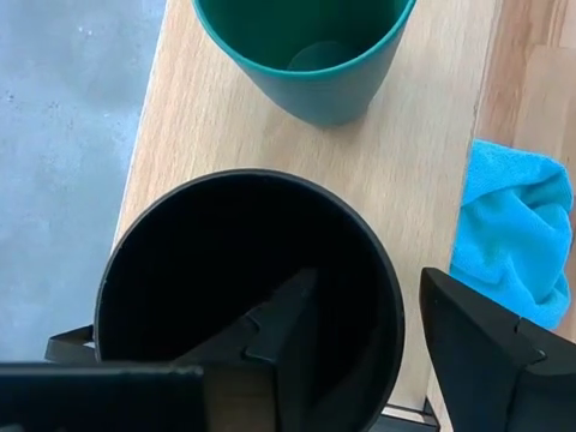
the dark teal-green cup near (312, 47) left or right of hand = Left.
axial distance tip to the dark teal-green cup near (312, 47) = 15.4 cm.
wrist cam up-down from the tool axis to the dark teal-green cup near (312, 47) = Up 7.3 cm.
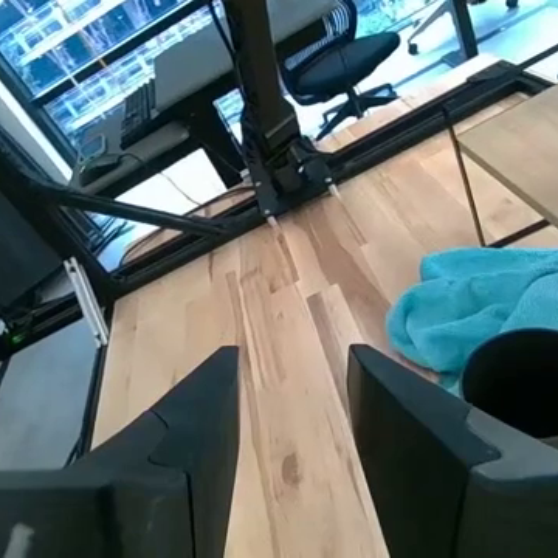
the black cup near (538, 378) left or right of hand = Right.
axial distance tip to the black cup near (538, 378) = 17.9 cm.
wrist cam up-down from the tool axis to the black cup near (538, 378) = Down 11.5 cm.
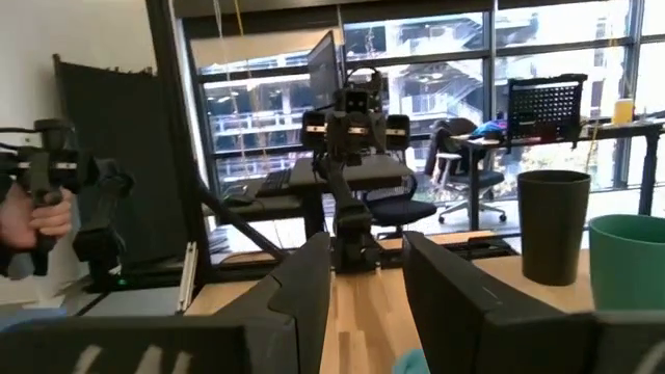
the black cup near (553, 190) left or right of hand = Right.
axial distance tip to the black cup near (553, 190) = 24.9 cm.
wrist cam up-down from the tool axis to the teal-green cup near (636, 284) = Down 11.9 cm.
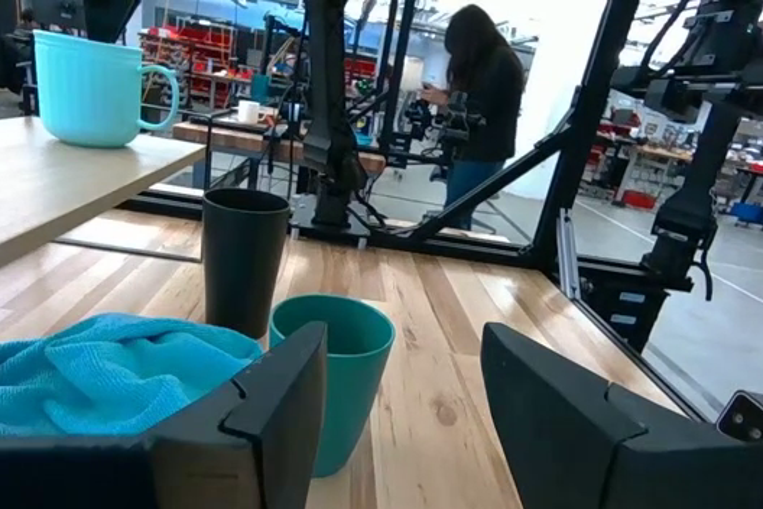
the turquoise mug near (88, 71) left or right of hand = Left.
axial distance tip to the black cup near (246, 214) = 27.9 cm.
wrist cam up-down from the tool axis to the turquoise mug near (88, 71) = Up 7.5 cm.
